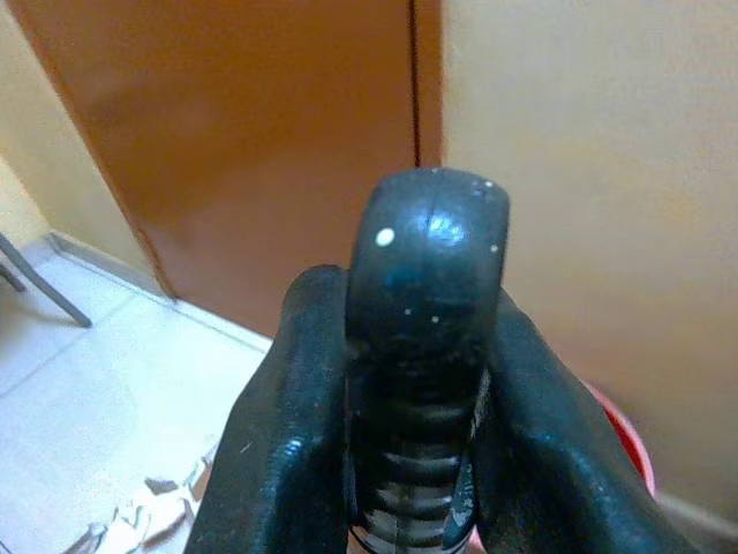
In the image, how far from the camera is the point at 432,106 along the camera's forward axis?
50.4 cm

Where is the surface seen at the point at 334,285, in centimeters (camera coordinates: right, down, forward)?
(-0.6, 0.2, 7.6)

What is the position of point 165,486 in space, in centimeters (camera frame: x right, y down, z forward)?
(-39.1, 41.3, 89.1)

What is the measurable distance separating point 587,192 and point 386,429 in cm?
46.9

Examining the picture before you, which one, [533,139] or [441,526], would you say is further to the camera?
[533,139]

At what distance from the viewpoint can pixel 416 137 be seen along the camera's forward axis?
541mm

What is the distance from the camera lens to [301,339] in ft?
0.218

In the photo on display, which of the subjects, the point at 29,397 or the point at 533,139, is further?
the point at 29,397

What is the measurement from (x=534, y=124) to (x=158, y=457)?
3.015 ft

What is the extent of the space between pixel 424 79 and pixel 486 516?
19.02 inches

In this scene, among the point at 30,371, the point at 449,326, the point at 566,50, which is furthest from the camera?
the point at 30,371

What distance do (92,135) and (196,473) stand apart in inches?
27.92

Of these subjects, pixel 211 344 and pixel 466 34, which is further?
pixel 211 344

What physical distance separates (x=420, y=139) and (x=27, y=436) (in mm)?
1072

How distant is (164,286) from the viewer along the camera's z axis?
117.7 cm

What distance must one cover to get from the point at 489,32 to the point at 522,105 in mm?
74

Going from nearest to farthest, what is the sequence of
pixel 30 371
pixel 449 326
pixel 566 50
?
pixel 449 326
pixel 566 50
pixel 30 371

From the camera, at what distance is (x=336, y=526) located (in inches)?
2.49

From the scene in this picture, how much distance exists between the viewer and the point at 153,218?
101.6 cm

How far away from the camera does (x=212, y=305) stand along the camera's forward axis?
3.653 ft

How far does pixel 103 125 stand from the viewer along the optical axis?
92.2 centimetres

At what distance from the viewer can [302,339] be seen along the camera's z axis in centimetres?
6.6

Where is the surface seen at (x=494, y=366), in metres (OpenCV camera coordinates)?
(0.018, 0.014, 0.066)
